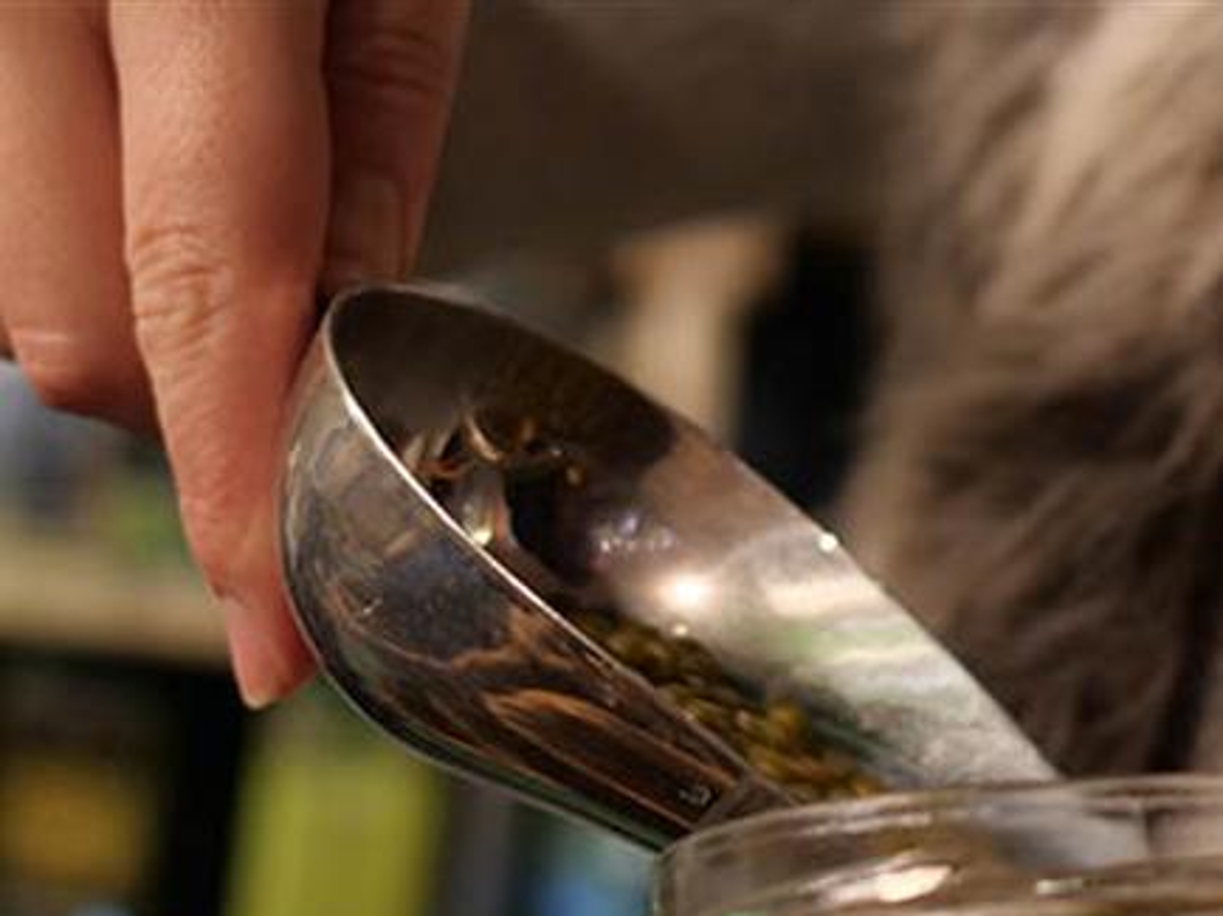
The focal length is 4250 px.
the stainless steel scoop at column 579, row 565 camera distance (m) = 0.381
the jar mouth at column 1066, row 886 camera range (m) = 0.341
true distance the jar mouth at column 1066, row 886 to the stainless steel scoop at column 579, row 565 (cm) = 6.5
